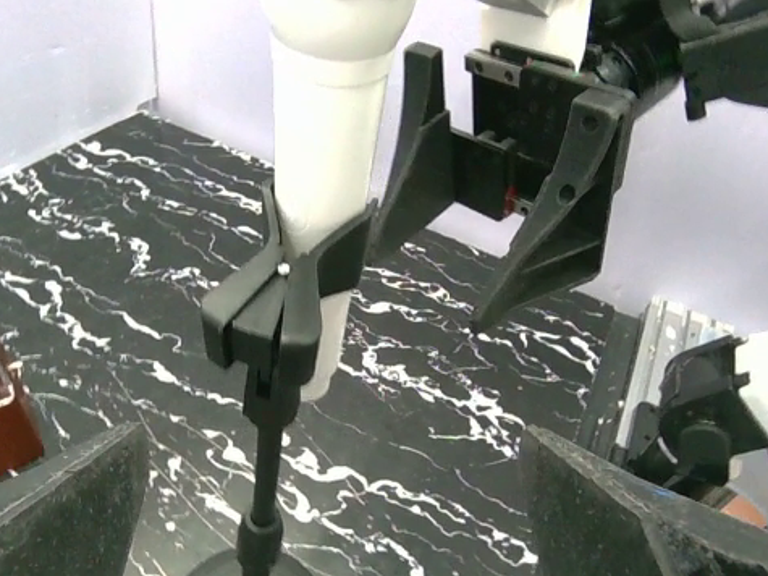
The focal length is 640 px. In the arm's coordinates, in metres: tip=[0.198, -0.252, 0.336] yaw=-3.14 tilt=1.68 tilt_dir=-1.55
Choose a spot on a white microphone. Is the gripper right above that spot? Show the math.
White microphone: pixel (337, 20)
Spot straight below the gripper: below the picture
Offset right in the picture ≈ -0.010 m
Offset up in the picture ≈ 0.081 m
Picture right, in the arm's axes = (cos(yaw), sin(yaw)) = (cos(-3.14), sin(-3.14)) = (-1.000, -0.002)
Picture up, in the arm's axes = (-sin(yaw), cos(yaw)) = (0.002, -1.000)
Move = offset right × picture right + offset up × picture up = -0.010 × (-1.000, -0.002) + 0.081 × (0.002, -1.000) = (0.010, -0.081) m
New position = tip + move = (0.198, -0.252) + (0.010, -0.081) = (0.208, -0.333) m
Distance to move = √(0.010² + (-0.081)²) = 0.082 m
Lined up (within 0.02 m)? 0.082 ≥ 0.02, so no
